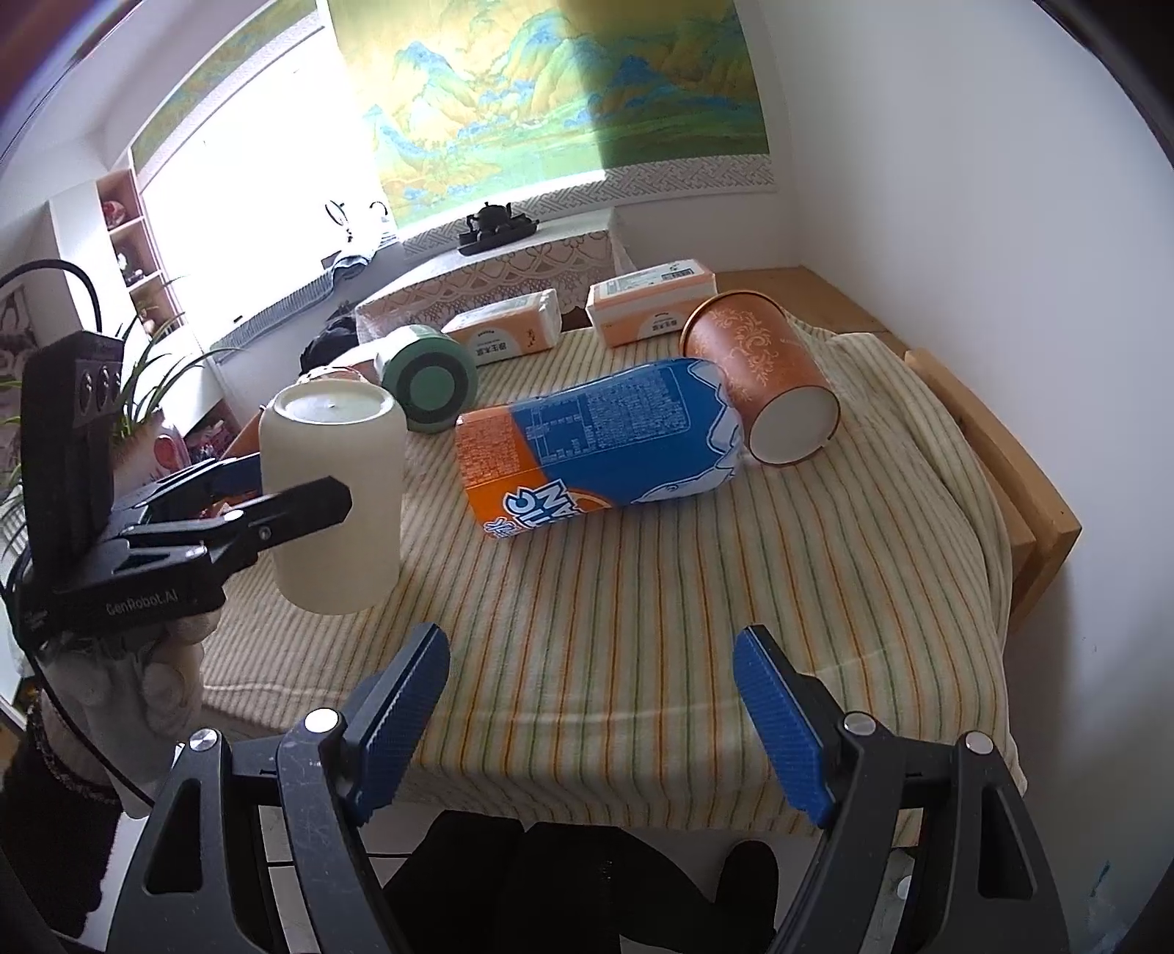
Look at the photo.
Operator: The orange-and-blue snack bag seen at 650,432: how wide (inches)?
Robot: Around 2.3 inches, I'd say.
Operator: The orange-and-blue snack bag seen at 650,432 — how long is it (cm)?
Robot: I make the orange-and-blue snack bag seen at 650,432 about 12.3 centimetres.
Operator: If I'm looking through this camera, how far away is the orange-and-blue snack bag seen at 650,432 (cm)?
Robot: Its depth is about 18.7 centimetres.
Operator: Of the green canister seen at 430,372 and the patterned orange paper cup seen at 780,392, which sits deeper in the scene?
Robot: I think the green canister.
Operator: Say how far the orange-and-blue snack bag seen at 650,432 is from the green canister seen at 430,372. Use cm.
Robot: approx 20.4 centimetres
